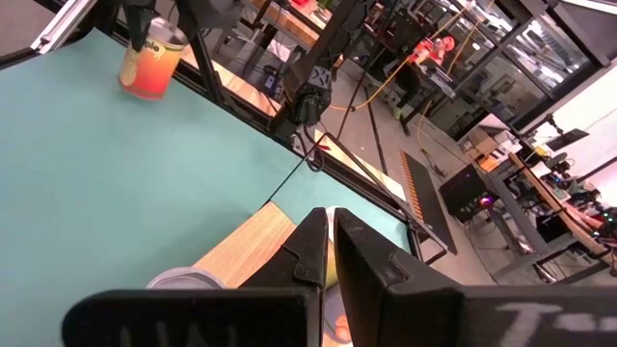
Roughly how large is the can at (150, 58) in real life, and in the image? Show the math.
Physical size ≈ 11.6 cm
Edges: (134, 95), (168, 21)
Apparent size = √((168 - 134)² + (95 - 21)²) = 81 px
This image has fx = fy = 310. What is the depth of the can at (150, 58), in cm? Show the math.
Distance = focal length · physical size / apparent size = 310 · 11.6 / 81 = 44.4 cm
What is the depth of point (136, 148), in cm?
41.8
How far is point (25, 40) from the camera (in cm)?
42.2
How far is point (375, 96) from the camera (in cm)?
480.6
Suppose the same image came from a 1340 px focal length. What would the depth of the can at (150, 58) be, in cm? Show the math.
Distance = focal length · physical size / apparent size = 1340 · 11.6 / 81 = 191.9 cm
